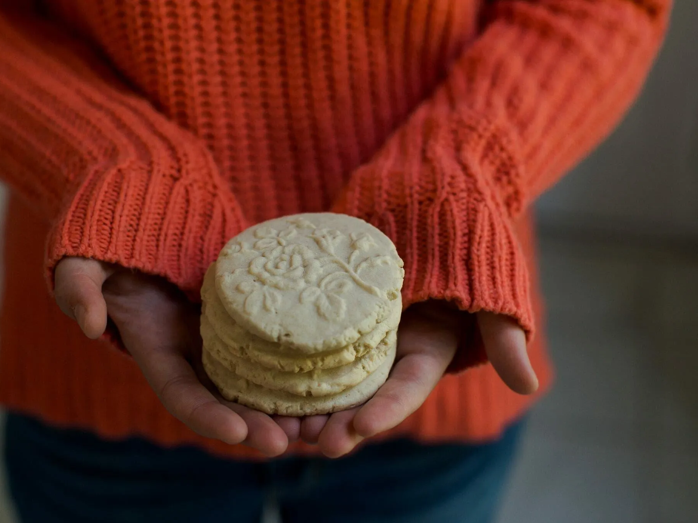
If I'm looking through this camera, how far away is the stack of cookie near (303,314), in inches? 15.9in
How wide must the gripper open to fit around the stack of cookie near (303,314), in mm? 78mm
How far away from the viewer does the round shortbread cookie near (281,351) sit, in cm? 40.9cm
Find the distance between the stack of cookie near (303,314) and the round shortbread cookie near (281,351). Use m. 0.017m
